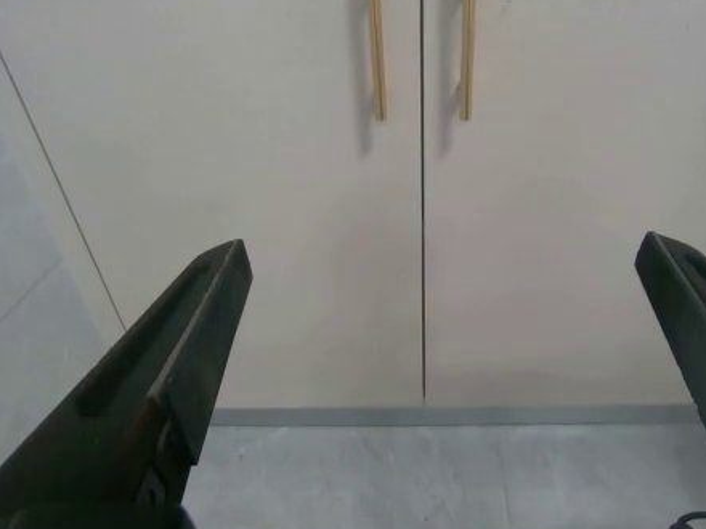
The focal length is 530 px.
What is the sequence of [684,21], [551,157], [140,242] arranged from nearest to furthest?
[684,21], [551,157], [140,242]

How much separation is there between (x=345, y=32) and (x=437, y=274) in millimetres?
289

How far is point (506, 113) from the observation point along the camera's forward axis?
511 millimetres

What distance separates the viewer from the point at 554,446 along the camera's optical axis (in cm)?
81.1

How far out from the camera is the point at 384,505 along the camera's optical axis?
772 millimetres

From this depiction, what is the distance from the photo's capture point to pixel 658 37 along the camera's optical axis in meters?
0.454

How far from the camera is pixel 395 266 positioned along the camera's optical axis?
63.1cm

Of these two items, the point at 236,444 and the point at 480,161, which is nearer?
the point at 480,161

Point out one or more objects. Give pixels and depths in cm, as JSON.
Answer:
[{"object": "double cabinet doors", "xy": [422, 173], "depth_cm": 56.1}]

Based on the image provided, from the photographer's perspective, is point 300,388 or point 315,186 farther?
point 300,388

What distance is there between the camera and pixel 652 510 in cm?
71.5

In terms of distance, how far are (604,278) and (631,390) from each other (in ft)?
0.734

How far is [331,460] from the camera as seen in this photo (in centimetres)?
83.4

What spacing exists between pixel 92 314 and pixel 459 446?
1.861ft

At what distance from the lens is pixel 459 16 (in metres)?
0.466

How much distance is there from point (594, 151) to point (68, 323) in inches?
25.01

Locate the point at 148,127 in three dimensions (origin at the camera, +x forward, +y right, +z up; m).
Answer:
(0.559, -0.205, 0.139)

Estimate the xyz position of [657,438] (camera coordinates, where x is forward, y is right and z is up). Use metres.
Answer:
(0.799, 0.497, -0.284)
